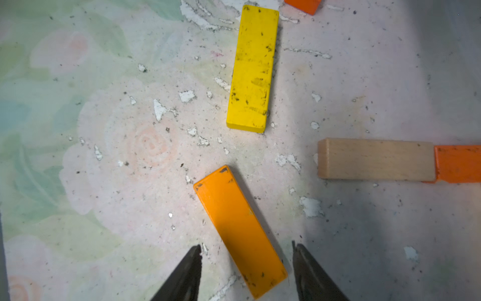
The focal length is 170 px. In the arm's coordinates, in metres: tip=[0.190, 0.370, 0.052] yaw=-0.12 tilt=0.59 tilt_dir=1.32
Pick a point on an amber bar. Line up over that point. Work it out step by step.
Amber bar: pixel (234, 224)
Where the gripper would land: (240, 237)
Error right in the picture ~ -0.005 m
Error up in the picture ~ 0.007 m
Picture right, in the arm's axes = (cos(yaw), sin(yaw)) = (cos(-0.12), sin(-0.12)) = (0.993, -0.120)
Picture up, in the arm's axes = (-sin(yaw), cos(yaw)) = (0.120, 0.993)
Move = error right * picture right + error up * picture up = -0.005 * (0.993, -0.120) + 0.007 * (0.120, 0.993) = (-0.004, 0.008) m
Target = tip + move = (0.190, 0.370) + (-0.004, 0.008) = (0.186, 0.378) m
Distance to move = sqrt((-0.004)**2 + 0.008**2) = 0.009 m
Lined up already (within 0.02 m)? 0.009 < 0.02, so yes
